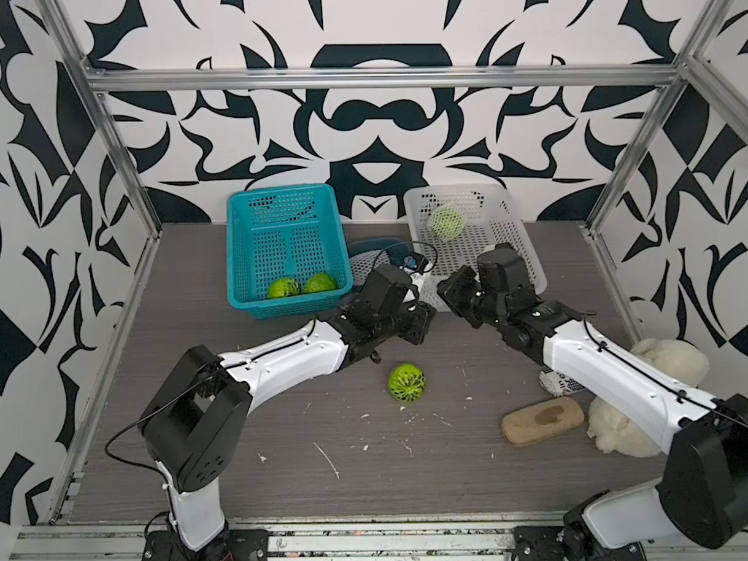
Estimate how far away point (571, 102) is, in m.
1.016
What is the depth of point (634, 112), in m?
1.018
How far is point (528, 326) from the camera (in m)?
0.610
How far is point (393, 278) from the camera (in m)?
0.678
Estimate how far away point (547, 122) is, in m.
1.046
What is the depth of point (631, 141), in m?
1.075
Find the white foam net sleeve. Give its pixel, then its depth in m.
(446, 221), 1.128 m
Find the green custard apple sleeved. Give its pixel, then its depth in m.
(446, 223), 1.131 m
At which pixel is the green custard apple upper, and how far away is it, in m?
(406, 383), 0.880 m
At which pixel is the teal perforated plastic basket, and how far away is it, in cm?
(274, 233), 120.1 cm
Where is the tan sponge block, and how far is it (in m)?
(521, 425), 0.861 m
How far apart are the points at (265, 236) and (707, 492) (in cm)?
99.7
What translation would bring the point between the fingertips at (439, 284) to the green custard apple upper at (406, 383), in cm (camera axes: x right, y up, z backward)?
-6.0, -18.8, -1.3
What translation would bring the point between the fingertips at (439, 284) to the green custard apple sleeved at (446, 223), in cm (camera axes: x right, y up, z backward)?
6.4, 14.1, -26.4
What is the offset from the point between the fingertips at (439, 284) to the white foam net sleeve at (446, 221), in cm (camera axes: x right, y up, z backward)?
6.3, 14.5, -26.1
